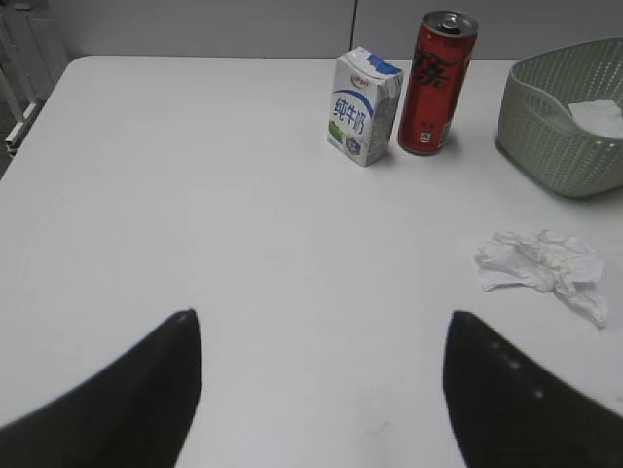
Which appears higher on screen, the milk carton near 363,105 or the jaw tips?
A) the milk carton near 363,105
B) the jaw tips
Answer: A
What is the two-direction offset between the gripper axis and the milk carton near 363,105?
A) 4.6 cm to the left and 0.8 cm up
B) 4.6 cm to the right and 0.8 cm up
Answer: B
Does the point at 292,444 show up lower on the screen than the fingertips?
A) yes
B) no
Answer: A
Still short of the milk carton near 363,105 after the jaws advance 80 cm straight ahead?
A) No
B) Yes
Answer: A
